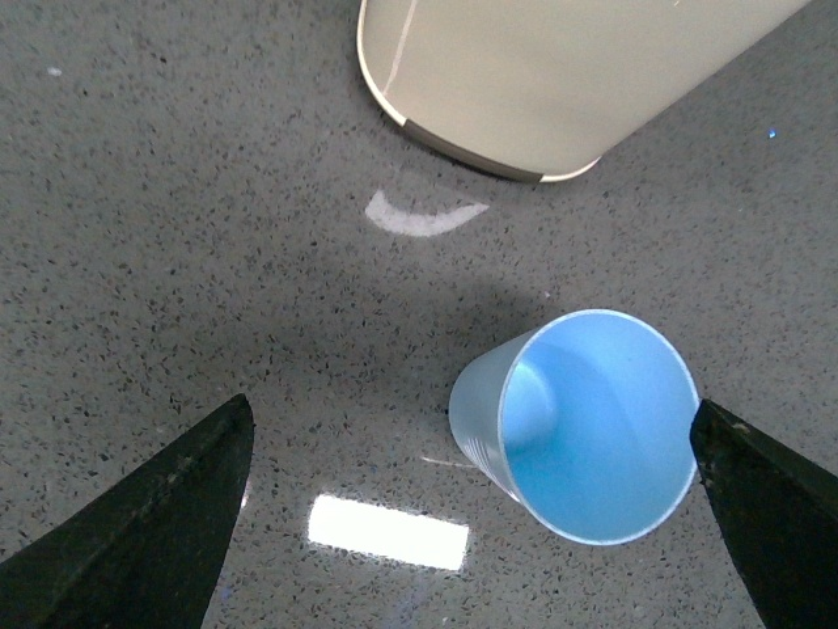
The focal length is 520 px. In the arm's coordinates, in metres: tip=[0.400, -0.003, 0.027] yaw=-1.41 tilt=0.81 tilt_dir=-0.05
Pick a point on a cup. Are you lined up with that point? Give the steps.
Cup: at (574, 413)
Going straight down, the gripper lands at: (366, 443)
Offset right in the image: about 0.092 m
Offset up in the image: about 0.015 m
Image right, in the arm's axes = (cos(yaw), sin(yaw)) = (cos(-1.41), sin(-1.41)) = (0.160, -0.987)
Image up, in the arm's axes = (-sin(yaw), cos(yaw)) = (0.987, 0.160)
Move = offset right * image right + offset up * image up = 0.092 * (0.160, -0.987) + 0.015 * (0.987, 0.160) = (0.030, -0.088) m
Target = tip + move = (0.400, -0.003) + (0.030, -0.088) = (0.430, -0.091) m
Distance to move = sqrt(0.030^2 + (-0.088)^2) = 0.093 m
Lined up (within 0.02 m)? 0.093 >= 0.02, so no
